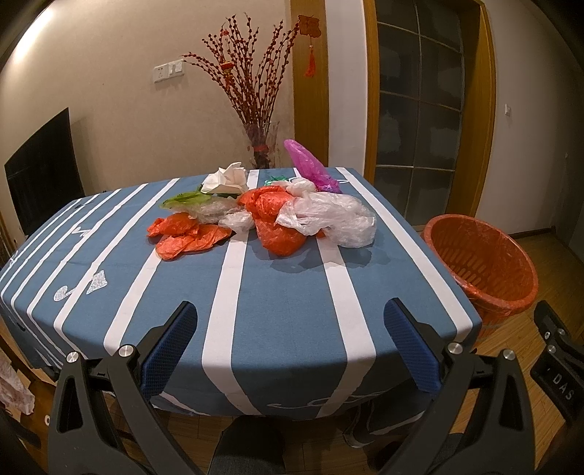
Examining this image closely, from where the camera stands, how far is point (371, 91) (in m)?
0.87

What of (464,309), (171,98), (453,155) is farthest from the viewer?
(453,155)

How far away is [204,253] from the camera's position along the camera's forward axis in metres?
0.31

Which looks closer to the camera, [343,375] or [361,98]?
[343,375]

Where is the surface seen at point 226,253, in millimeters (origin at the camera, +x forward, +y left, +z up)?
(311, 93, -23)

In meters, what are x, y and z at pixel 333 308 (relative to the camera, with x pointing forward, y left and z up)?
(0.228, -0.044, -0.075)

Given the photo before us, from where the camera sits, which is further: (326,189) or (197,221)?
(326,189)

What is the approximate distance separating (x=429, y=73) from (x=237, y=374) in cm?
181.0

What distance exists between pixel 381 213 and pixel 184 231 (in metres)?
0.35

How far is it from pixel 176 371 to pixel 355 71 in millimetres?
1201

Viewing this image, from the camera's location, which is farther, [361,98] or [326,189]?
[361,98]

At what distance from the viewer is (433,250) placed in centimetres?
31.6

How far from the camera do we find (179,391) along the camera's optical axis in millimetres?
191

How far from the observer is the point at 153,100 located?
2.643 feet

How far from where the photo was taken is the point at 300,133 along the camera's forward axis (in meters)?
0.98

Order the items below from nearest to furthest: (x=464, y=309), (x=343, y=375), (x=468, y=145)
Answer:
(x=343, y=375) → (x=464, y=309) → (x=468, y=145)

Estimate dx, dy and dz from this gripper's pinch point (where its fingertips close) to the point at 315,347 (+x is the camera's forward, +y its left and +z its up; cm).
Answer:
(5.8, -2.3, -6.6)

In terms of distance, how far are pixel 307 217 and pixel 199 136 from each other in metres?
0.95

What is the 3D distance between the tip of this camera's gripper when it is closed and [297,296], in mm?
117

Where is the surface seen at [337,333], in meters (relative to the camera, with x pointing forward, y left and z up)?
(0.201, -0.044, -0.093)

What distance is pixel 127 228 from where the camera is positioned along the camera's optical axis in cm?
38.4

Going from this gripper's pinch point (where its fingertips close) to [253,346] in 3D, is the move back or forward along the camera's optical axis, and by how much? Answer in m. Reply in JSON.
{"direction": "forward", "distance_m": 0.059}

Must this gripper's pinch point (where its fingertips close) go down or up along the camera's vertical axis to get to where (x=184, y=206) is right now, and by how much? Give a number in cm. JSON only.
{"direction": "up", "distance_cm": 8.3}

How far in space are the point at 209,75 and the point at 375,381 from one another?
118.3 centimetres

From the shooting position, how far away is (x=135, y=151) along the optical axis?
0.93 metres

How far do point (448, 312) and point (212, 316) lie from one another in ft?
0.87

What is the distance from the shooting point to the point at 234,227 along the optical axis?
1.083ft
